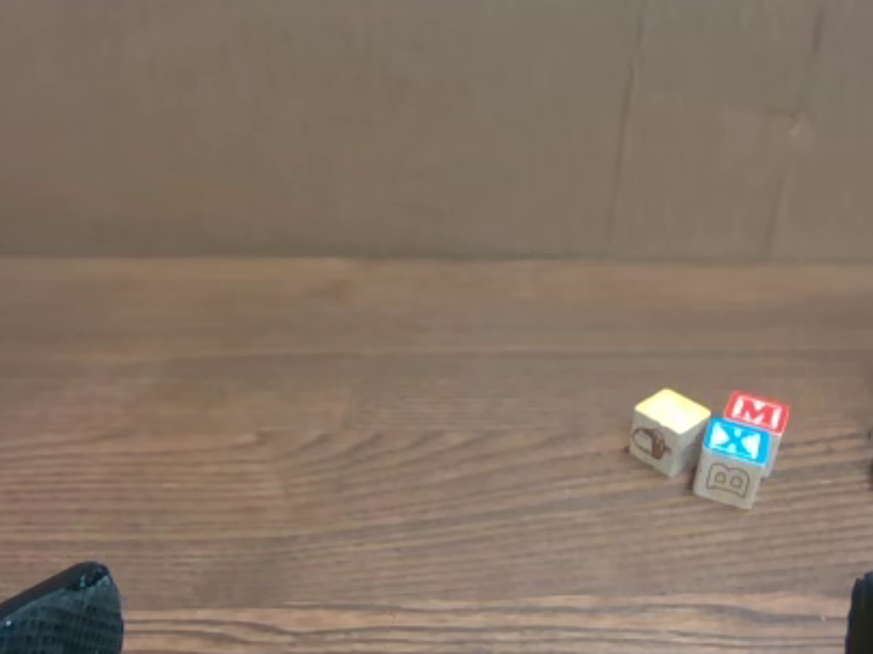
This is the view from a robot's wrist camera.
From the hand's current position, the sketch block at <670, 416> is to the right.
The approach-axis offset between the TCP and the sketch block at <670, 416> is 0.247m.
